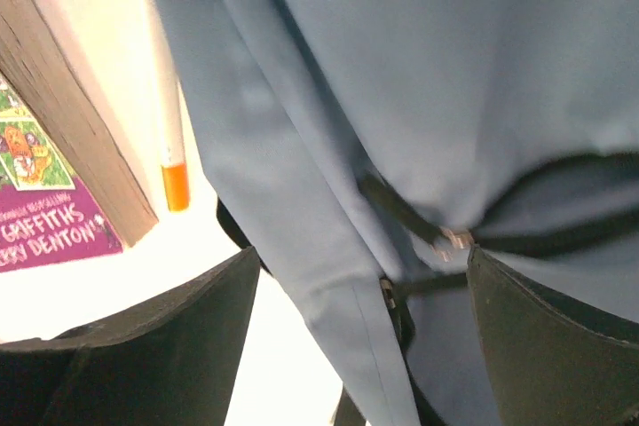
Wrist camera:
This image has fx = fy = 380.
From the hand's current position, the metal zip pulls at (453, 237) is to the right.
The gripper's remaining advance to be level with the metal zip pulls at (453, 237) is 2.9cm.
